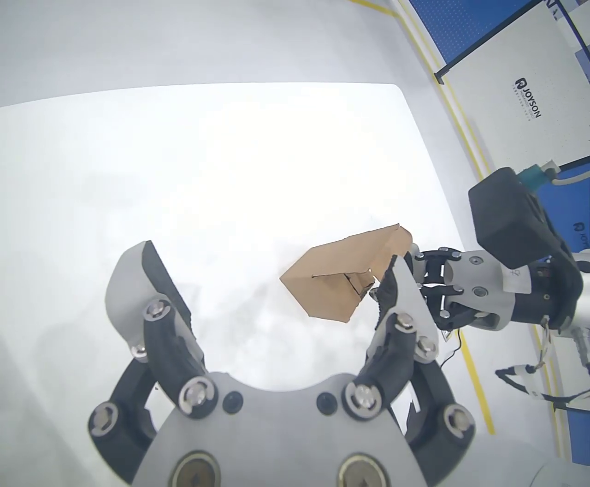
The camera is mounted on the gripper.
Measured from the camera, the point at (79, 86) is 795 mm away.
The point at (143, 45) and the point at (136, 47) are 37 mm apart.
Taking depth into account, the point at (79, 86) and the point at (499, 139) are 3417 mm apart.
The point at (512, 186) sits 131 mm from the camera.
The vector from the point at (439, 88) to the point at (430, 254) has a length of 3272 mm.
